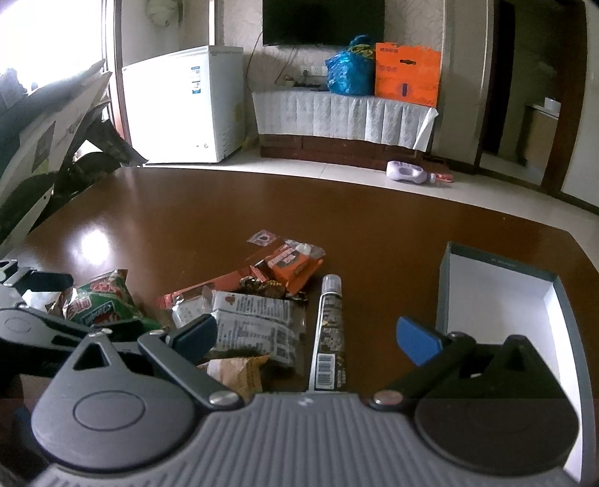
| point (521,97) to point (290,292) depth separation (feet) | 6.6 |
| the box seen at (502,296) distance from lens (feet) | 0.9 |
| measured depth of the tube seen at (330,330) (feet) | 0.8 |
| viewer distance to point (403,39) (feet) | 5.1 |
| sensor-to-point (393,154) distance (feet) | 5.7 |
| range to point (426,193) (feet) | 5.3 |
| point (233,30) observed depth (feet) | 5.9 |
